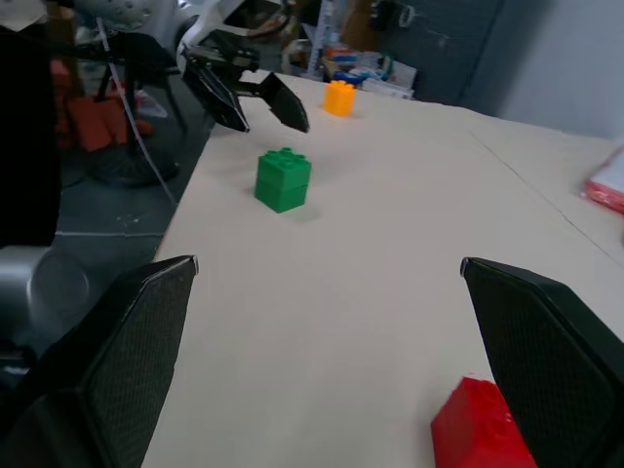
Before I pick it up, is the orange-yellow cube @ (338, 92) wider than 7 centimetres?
No.
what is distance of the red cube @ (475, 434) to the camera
It's 14.1 centimetres away.
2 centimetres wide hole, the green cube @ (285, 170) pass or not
No.
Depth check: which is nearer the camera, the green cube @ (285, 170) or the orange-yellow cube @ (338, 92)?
Pretty sure it's the green cube.
